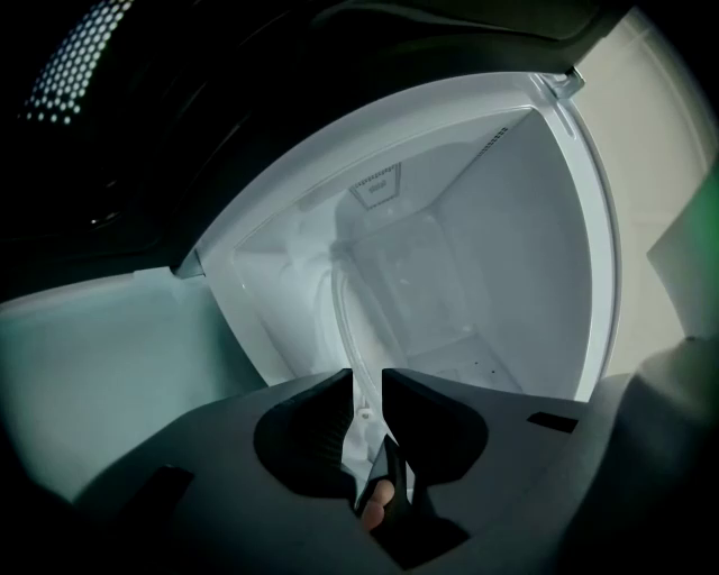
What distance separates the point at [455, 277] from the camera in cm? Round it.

Approx. 30 cm

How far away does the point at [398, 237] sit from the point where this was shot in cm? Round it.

Approx. 31 cm

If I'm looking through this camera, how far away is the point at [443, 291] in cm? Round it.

Approx. 31 cm

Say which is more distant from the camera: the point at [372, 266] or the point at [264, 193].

The point at [372, 266]

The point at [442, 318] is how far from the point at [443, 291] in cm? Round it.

Approx. 6 cm

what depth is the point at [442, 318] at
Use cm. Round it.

Approx. 33 cm

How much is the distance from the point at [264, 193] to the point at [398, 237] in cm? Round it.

Approx. 27 cm

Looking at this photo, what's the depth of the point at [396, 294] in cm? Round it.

Approx. 33 cm

